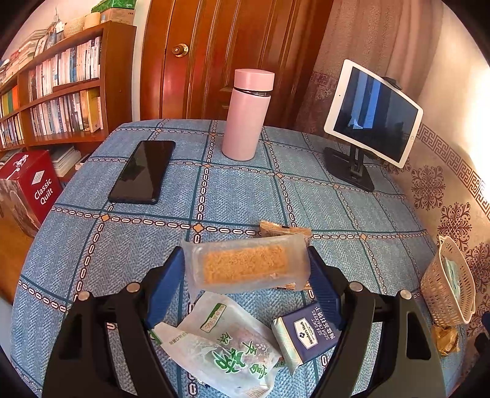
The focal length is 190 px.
From the look of it, the black phone at (143, 170) is 259 mm from the camera.
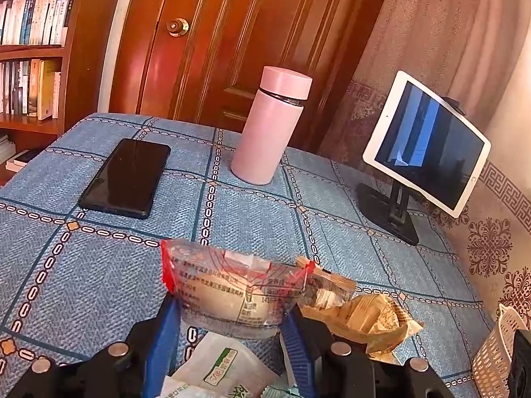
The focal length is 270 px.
From the look of it, the blue checked tablecloth at (56, 277) is 178 mm from the camera.
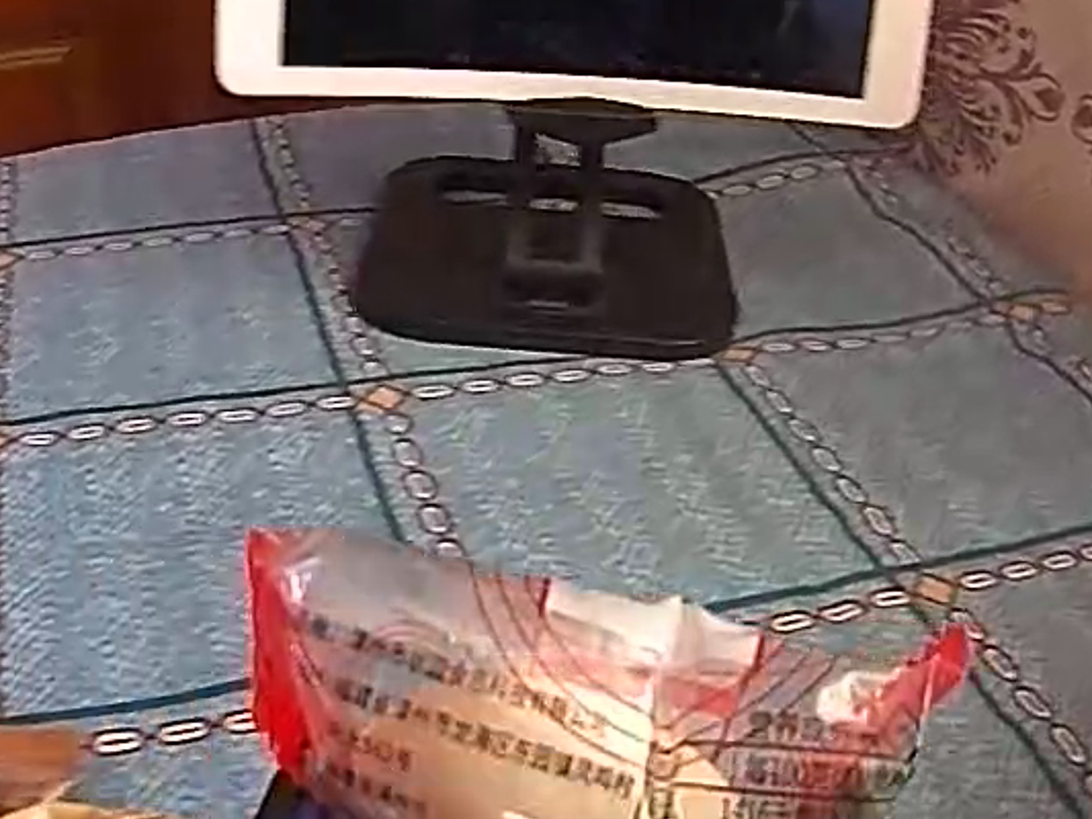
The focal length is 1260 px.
From the look of it, the stand at (552, 269) is 433 mm from the camera.
